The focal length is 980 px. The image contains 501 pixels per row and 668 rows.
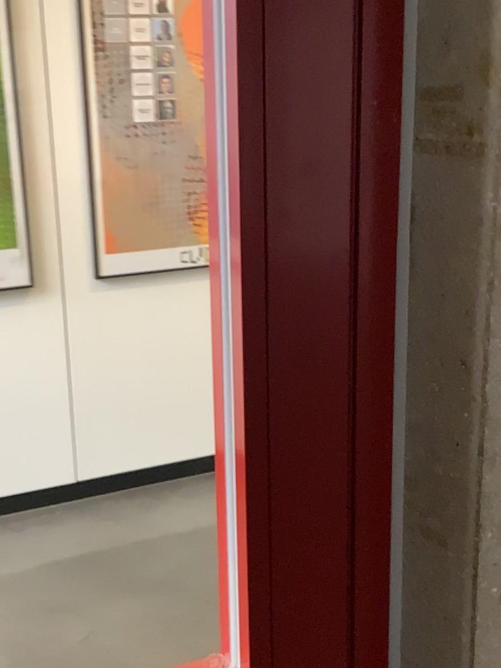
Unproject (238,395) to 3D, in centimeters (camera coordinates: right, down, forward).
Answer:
(-1, 5, 72)

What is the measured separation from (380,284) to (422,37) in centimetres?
18

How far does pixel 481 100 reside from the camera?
0.68m

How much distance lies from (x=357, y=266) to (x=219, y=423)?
0.16 m

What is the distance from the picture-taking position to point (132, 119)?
134 inches

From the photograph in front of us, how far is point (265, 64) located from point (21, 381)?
2.96 m

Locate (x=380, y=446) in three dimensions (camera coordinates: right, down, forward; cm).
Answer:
(10, 9, 79)

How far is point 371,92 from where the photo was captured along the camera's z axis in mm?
713

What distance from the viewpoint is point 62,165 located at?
3.34m

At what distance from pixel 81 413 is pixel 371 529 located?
9.50 ft

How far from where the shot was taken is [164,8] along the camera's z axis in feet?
11.0

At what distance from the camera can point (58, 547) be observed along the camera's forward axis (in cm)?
335

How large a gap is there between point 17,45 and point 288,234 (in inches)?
107

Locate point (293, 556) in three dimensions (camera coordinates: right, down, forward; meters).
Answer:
(0.03, 0.18, 0.78)

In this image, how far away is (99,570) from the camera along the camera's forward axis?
10.5 ft

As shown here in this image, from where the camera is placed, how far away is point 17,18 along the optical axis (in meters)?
3.15

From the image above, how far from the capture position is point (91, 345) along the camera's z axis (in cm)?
356
